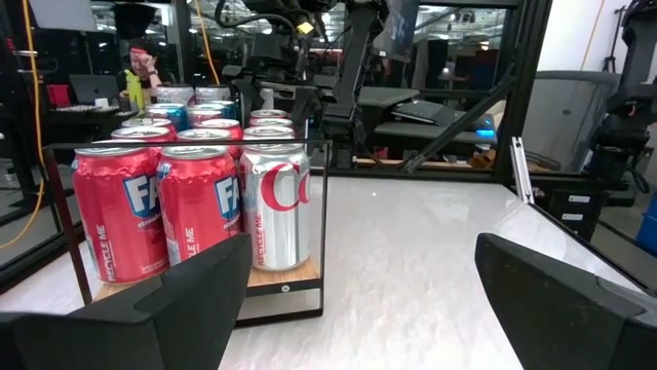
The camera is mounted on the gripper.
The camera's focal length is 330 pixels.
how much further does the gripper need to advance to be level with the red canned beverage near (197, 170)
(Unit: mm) 152 millimeters
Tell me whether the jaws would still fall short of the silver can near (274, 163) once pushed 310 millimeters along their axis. nope
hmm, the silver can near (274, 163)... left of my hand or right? left
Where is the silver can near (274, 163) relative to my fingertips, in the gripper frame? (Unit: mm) left: 59 millimeters, then down: 21 millimeters, then forward: 176 millimeters
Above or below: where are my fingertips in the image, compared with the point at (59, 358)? above
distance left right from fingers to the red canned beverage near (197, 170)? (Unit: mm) left: 115 millimeters
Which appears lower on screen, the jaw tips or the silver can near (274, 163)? the jaw tips
